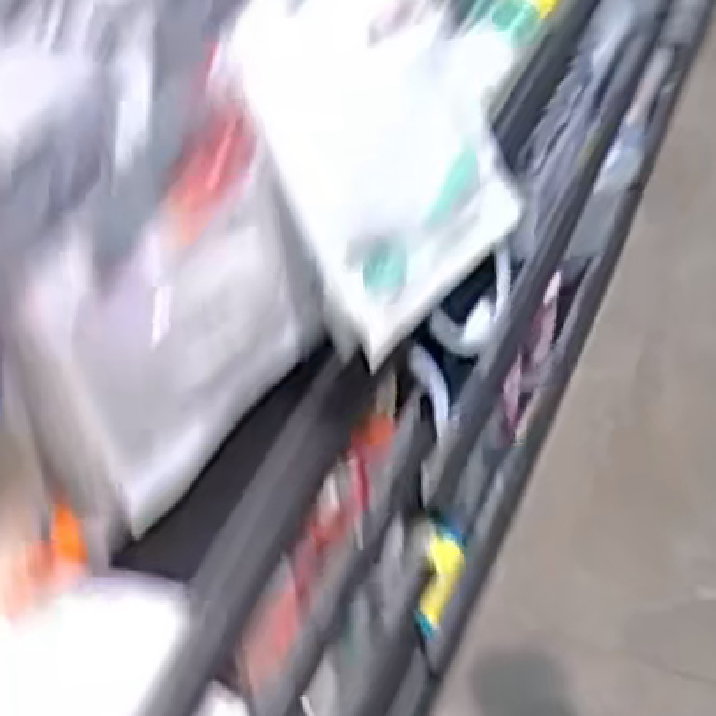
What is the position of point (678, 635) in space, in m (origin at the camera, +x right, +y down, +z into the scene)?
(0.393, 0.341, 1.526)

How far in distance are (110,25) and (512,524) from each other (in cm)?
111.6

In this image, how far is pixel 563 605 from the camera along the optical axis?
154.7cm

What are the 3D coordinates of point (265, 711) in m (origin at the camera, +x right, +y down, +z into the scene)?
(-0.062, 0.239, 0.862)

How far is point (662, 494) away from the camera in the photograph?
166.8 cm

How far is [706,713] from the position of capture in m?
1.435

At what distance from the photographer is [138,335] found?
67.6cm

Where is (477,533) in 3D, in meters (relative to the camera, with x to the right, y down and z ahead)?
(0.142, 0.208, 1.506)

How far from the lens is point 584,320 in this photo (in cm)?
176.9

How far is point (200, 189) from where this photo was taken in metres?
0.669

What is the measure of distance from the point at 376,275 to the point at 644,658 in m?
0.907

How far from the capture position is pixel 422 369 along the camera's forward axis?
1236mm

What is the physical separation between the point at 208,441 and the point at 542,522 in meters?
0.934

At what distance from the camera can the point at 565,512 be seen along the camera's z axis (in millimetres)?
1637

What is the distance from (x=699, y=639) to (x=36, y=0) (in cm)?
120.6

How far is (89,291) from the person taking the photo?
63.4 centimetres

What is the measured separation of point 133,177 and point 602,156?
1.061 meters

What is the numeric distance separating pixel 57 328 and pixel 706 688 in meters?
1.076
